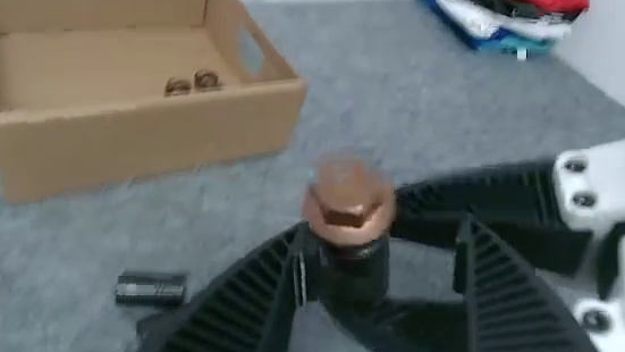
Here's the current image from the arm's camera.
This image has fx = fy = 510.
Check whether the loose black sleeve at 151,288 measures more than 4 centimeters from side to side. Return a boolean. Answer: false
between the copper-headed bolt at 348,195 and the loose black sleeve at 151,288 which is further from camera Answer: the loose black sleeve
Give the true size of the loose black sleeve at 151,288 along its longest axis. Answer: about 3.6 centimeters
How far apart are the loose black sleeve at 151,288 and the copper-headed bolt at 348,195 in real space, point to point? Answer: about 20.0 centimeters
